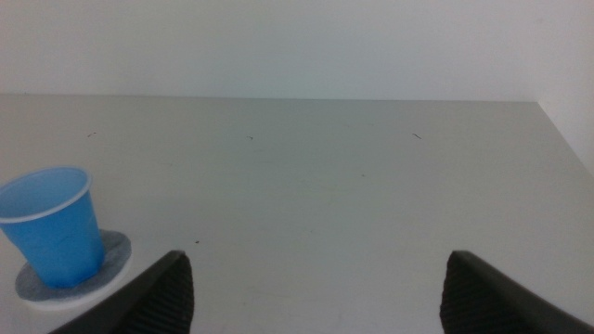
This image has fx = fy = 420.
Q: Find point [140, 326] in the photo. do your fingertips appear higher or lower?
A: In the photo, the fingertips appear higher than point [140, 326].
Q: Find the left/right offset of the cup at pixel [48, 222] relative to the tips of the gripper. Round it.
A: Just about 7 inches left.
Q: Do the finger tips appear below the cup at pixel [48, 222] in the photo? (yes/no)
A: Yes.
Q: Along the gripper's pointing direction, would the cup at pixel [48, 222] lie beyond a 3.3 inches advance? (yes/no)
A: Yes.
